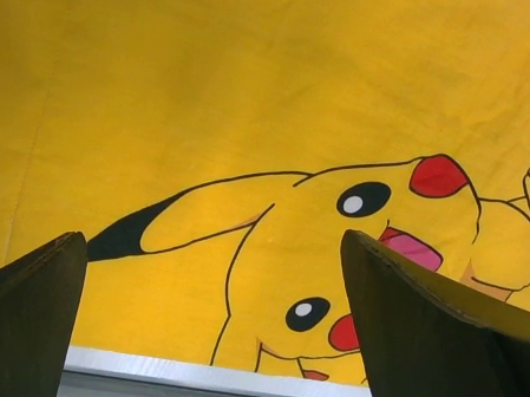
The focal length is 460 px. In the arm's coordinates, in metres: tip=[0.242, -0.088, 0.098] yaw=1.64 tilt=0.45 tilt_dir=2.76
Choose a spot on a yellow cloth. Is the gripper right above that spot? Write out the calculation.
Yellow cloth: at (151, 50)
Going straight down, the gripper lands at: (178, 147)
Gap right in the image ~ -0.009 m
Gap up in the image ~ 0.047 m
Image right, in the arm's axes = (cos(yaw), sin(yaw)) = (cos(1.64), sin(1.64)) = (-0.069, 0.998)
Image up, in the arm's axes = (-sin(yaw), cos(yaw)) = (-0.998, -0.069)
Move = gap right * image right + gap up * image up = -0.009 * (-0.069, 0.998) + 0.047 * (-0.998, -0.069) = (-0.046, -0.012) m
Target = tip + move = (0.242, -0.088) + (-0.046, -0.012) = (0.196, -0.100) m
Length of the move = sqrt((-0.046)**2 + (-0.012)**2) = 0.048 m
Lined up (within 0.02 m)? 0.048 >= 0.02, so no
